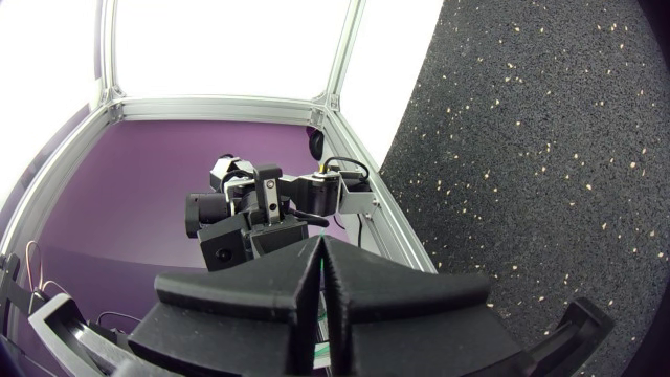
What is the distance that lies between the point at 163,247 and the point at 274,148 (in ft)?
5.123

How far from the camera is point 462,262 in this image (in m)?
0.268

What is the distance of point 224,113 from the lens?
663 millimetres

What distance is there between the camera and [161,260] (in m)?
1.169

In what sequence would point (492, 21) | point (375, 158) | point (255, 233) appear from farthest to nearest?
point (375, 158), point (492, 21), point (255, 233)

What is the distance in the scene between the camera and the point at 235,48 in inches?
23.02

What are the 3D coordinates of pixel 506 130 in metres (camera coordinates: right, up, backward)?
(0.208, 0.053, -0.212)

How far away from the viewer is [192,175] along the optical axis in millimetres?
1863

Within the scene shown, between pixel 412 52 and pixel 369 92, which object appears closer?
pixel 412 52

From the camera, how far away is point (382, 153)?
492 mm

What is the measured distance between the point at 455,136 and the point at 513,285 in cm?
21.0

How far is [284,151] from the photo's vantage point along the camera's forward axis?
2.490 meters

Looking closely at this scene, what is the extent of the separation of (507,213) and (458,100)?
0.166m

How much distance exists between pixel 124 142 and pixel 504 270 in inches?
117.46

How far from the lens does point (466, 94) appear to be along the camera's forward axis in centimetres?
26.6

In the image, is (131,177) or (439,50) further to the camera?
(131,177)

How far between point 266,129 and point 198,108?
7.284ft

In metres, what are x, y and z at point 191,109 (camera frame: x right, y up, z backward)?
(-0.409, 0.205, -0.623)

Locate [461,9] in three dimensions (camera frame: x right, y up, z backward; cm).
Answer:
(20.1, 24.7, -24.4)

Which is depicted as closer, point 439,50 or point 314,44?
point 439,50

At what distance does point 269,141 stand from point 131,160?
5.041 feet

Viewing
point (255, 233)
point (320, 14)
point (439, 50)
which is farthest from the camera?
point (320, 14)

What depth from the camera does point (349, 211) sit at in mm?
463
